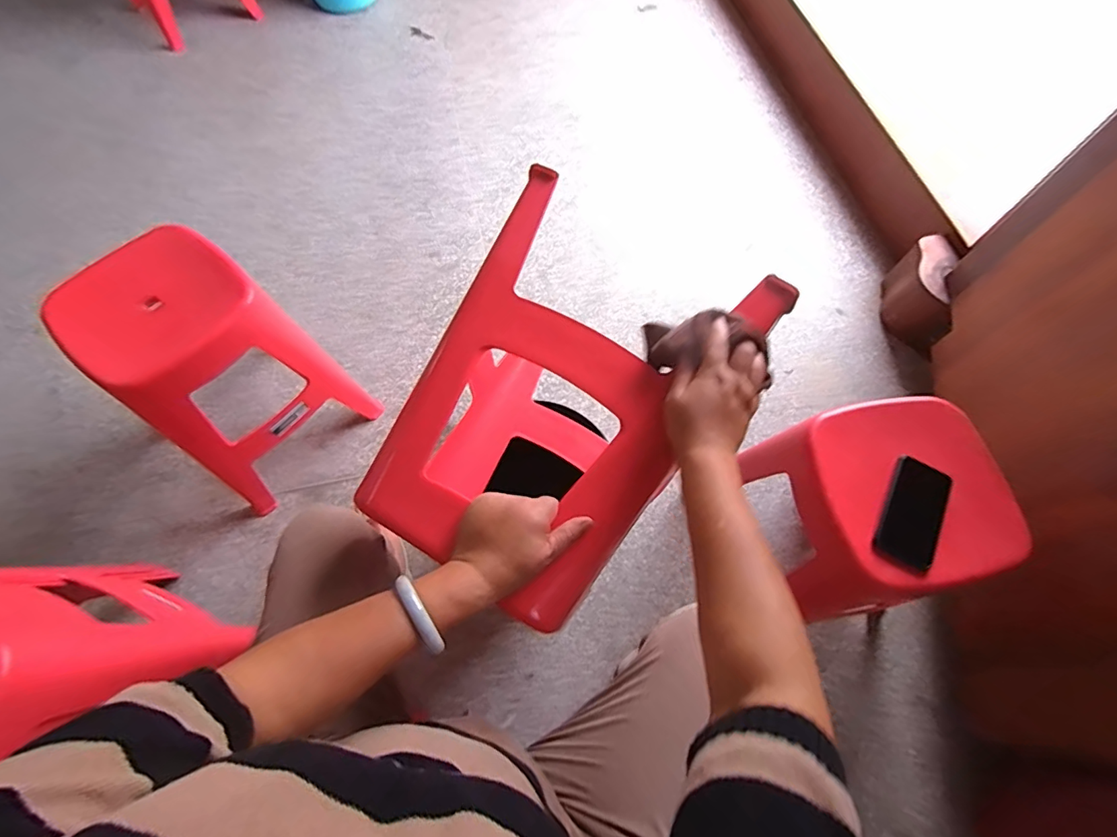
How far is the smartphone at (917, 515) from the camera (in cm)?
73.1
